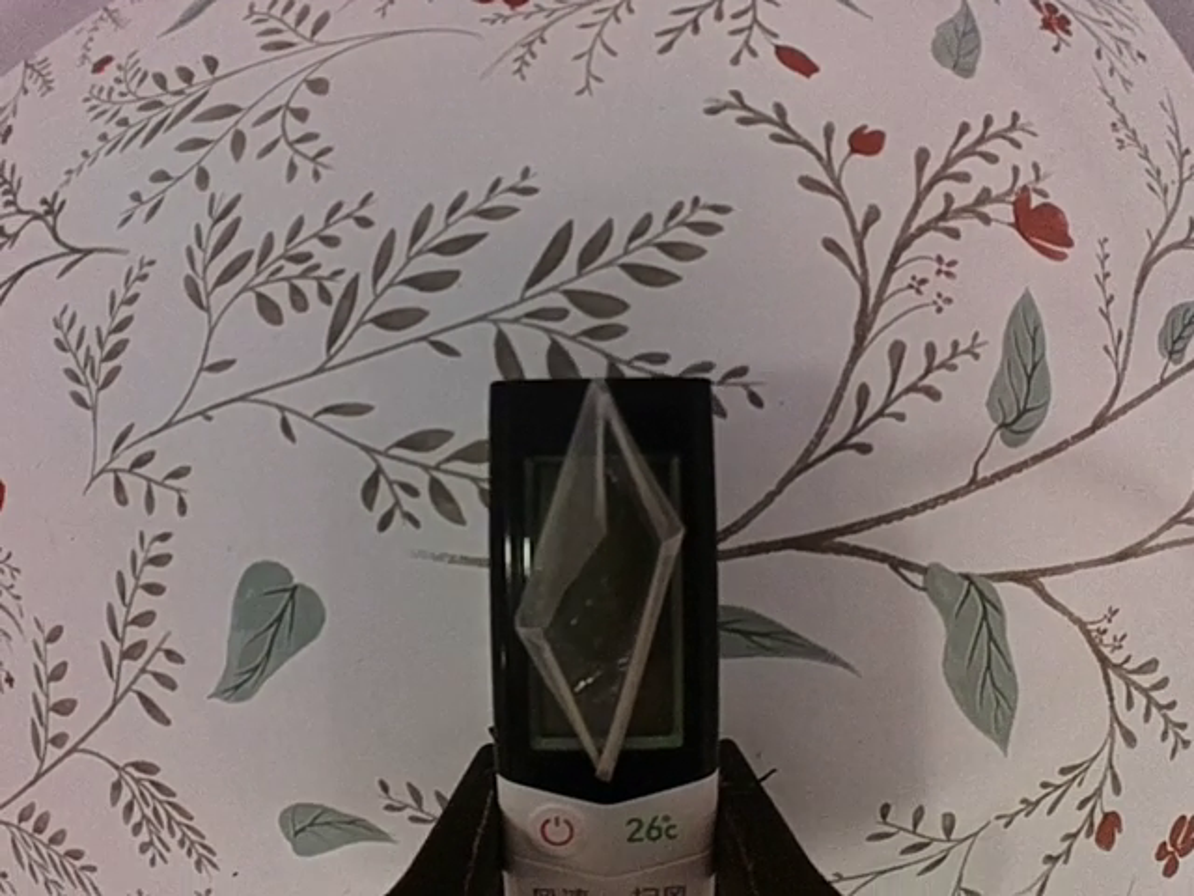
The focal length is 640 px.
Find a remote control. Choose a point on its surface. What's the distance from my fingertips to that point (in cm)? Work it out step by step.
Where the fingertips would meet: pixel (608, 769), depth: about 9.3 cm
Remote control: pixel (558, 827), depth: about 7.0 cm
Ahead = object depth - fingertip depth = 7.0 - 9.3 = -2.3 cm
Right of the fingertips: about -0.7 cm
Down from the fingertips: about -0.4 cm
Total distance = sqrt(ahead^2 + right^2 + down^2) = sqrt((-2.3)^2 + (-0.7)^2 + (-0.4)^2) = 2.4 cm
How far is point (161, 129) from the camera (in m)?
0.118
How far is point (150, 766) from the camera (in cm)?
9.9
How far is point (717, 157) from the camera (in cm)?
10.9
